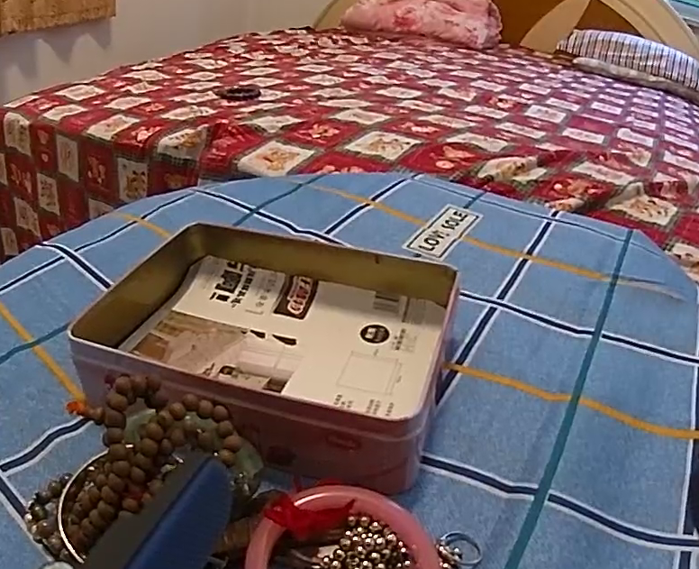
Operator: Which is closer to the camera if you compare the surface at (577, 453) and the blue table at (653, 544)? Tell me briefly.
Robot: The blue table at (653, 544) is in front.
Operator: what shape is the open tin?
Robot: It's rectangular with rounded corners.
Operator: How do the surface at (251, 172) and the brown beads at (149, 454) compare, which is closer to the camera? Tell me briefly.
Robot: The brown beads at (149, 454) is nearer the lens.
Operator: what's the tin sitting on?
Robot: It's on a table covered with a blue checked cloth.
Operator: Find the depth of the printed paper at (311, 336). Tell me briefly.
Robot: It's about 36.4 centimeters away.
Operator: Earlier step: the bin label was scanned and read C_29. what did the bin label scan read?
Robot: C_29
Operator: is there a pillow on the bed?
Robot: Yes, there's a pillow at the head of the bed.
